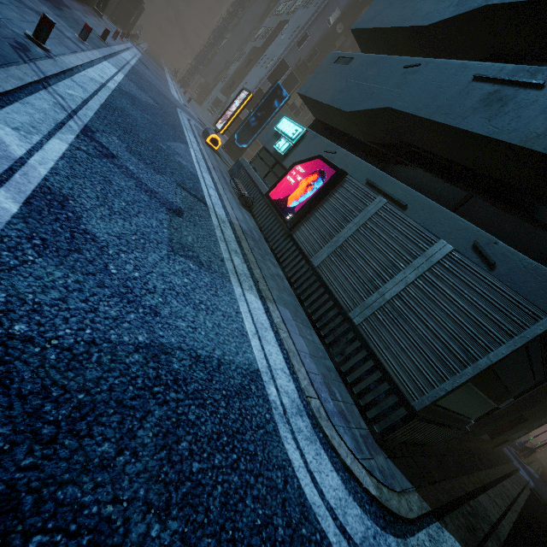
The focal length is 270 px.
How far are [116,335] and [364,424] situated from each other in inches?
159

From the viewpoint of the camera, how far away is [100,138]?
4898mm

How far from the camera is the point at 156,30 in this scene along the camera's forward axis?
222ft

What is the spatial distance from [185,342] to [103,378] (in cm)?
93

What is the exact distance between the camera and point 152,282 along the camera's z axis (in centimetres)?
312

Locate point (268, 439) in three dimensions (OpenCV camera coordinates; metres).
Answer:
(-0.05, 1.65, 2.72)

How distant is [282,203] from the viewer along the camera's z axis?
8891 mm

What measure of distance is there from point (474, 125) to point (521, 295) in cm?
372

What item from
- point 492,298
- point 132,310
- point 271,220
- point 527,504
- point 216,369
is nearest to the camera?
point 132,310

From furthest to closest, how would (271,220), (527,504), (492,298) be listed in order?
(527,504)
(271,220)
(492,298)

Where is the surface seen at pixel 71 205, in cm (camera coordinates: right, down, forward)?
(-224, -75, 303)

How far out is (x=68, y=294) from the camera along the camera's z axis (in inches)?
87.7

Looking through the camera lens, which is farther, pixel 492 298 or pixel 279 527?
pixel 492 298

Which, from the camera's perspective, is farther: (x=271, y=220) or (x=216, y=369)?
(x=271, y=220)

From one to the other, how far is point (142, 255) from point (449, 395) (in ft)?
16.3

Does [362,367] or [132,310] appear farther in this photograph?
[362,367]

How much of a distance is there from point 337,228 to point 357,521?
5.43 metres

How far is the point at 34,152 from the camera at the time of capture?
3.22 metres

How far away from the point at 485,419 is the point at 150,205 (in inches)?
350

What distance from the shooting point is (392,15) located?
928 centimetres

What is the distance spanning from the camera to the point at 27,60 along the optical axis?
5000mm

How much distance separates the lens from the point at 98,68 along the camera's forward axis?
8.76m

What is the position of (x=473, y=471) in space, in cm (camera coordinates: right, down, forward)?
(536, 531, 734)
